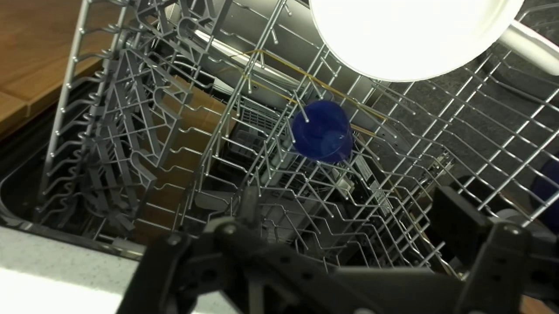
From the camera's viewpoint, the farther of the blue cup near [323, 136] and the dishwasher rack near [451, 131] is the dishwasher rack.
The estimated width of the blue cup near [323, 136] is 75 mm.
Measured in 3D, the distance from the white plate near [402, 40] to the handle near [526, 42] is 104 mm.
